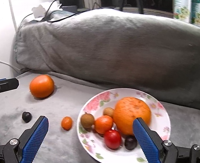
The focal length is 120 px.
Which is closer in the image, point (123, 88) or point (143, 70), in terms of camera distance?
point (143, 70)

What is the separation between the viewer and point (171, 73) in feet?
0.730

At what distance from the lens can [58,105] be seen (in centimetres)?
28.5

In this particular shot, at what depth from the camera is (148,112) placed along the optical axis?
18.4 centimetres

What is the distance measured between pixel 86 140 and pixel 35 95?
0.679 feet

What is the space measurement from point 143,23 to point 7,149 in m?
0.262

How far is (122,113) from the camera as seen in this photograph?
185 millimetres

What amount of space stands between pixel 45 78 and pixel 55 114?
106 millimetres

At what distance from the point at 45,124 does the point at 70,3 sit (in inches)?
37.85

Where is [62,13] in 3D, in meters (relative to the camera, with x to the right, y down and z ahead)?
(-0.104, -0.198, 0.286)

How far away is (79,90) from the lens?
326 millimetres

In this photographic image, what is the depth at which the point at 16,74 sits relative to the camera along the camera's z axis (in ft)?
1.389

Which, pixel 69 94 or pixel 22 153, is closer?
pixel 22 153

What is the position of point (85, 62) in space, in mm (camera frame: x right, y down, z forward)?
(-38, -49, 298)

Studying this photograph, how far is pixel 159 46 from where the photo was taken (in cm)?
20.5

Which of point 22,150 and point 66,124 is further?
point 66,124

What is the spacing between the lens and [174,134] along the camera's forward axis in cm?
19.1
